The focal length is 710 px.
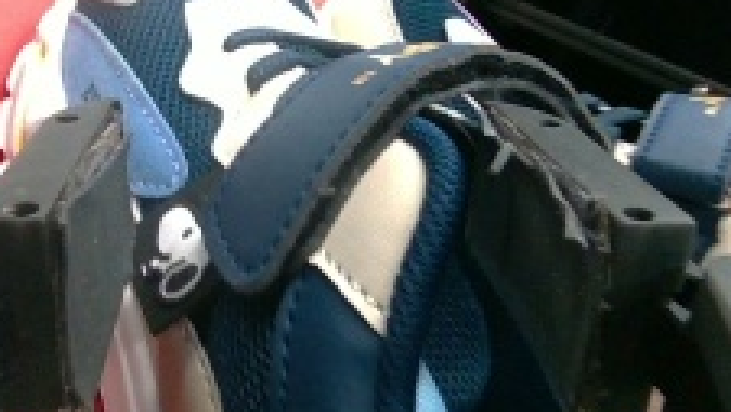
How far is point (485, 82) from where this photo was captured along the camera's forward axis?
0.104 meters

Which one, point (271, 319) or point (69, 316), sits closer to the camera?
point (69, 316)

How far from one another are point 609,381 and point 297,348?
0.124 feet

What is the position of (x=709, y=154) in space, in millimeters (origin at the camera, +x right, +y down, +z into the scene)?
(82, -13, 185)

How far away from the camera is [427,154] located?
98 millimetres

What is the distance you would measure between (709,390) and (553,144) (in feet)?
0.110

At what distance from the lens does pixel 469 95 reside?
10.2cm

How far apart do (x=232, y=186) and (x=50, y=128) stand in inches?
1.21

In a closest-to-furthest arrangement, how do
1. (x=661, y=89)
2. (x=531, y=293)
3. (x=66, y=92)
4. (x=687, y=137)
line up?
1. (x=531, y=293)
2. (x=66, y=92)
3. (x=687, y=137)
4. (x=661, y=89)

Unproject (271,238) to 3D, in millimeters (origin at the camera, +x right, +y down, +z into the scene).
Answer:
(-14, 5, 100)

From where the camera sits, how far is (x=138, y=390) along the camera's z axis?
4.79 inches

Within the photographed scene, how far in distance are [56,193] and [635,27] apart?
1398mm

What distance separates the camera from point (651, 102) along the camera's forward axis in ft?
4.132

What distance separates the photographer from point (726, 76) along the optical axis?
124.0 cm

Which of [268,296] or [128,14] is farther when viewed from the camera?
[128,14]

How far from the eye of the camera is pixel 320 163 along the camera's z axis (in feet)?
0.329

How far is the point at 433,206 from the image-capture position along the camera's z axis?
0.332 feet

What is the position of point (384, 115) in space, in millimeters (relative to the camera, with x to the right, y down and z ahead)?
(2, -13, 104)

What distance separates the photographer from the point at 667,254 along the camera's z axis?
80mm

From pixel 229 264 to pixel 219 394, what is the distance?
0.020m

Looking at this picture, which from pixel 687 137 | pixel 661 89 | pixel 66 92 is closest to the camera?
pixel 66 92

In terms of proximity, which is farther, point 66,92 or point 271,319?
point 66,92

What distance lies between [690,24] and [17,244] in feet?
4.524
